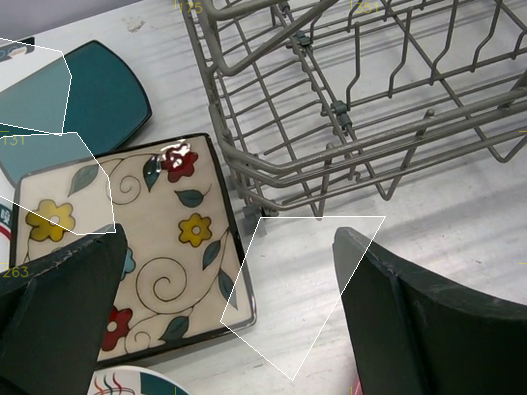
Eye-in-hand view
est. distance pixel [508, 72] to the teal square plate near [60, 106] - 0.510 m.
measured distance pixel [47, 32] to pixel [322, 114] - 0.434 m.
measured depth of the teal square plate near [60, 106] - 0.442 m.
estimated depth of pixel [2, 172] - 0.430 m.
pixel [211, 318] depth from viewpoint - 0.322 m.
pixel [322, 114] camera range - 0.409 m.
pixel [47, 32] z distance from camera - 0.538 m.
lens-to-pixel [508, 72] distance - 0.419 m.
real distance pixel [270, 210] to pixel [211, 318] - 0.106 m.
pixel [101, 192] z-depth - 0.380 m.
